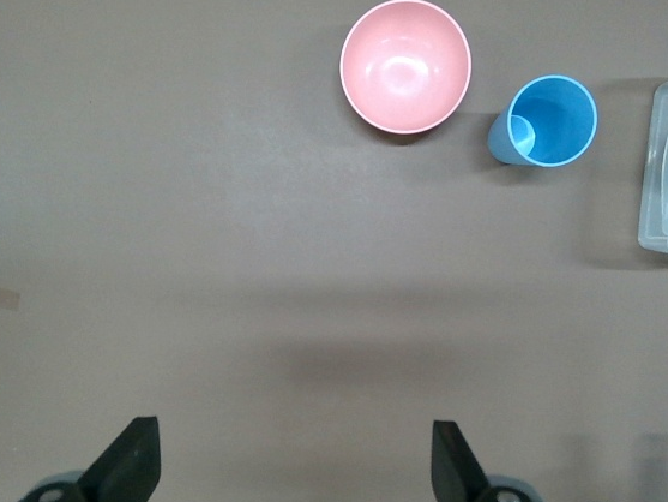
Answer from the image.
1. camera to the point at [70, 95] distance pls
No need to be exact.
around 545 millimetres
2. So how far away from us is the point at [156, 115] in this picture? No need to be exact.
around 546 millimetres
3. How much distance lies between the point at [156, 115] and the point at [659, 156], point to point? No need to be exact.
around 579 millimetres
4. Would you say the point at [659, 156] sits under 830 millimetres away from the camera?
yes
5. What's the range from the camera to the point at [266, 462]? No need to be exact.
around 574 millimetres
6. Can you tell how far the point at [517, 356] is from the camera? No need to be exact.
around 560 millimetres
7. Depth to the point at [157, 286], please. No need to be exact.
around 559 millimetres
8. Can you estimate how far the point at [70, 95] is from the point at [214, 111]? No need to be exact.
around 172 millimetres
